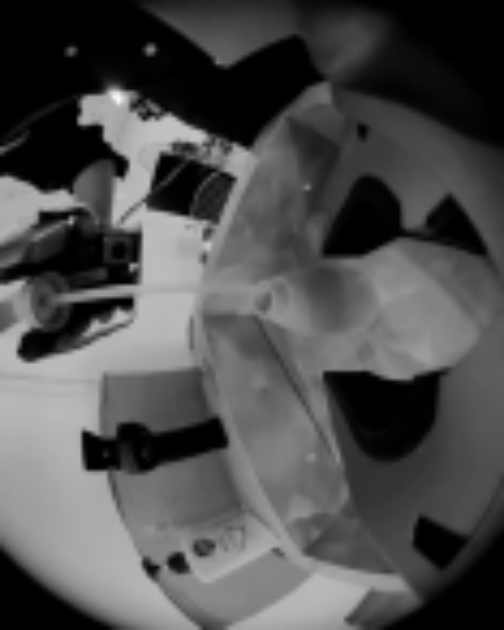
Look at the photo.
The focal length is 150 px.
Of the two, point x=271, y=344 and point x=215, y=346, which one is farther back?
Point x=271, y=344

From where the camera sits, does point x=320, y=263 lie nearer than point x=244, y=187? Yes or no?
No

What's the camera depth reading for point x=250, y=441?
154 mm

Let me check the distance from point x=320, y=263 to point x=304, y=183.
130 mm

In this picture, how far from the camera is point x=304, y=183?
178 mm

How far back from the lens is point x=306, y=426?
198 mm

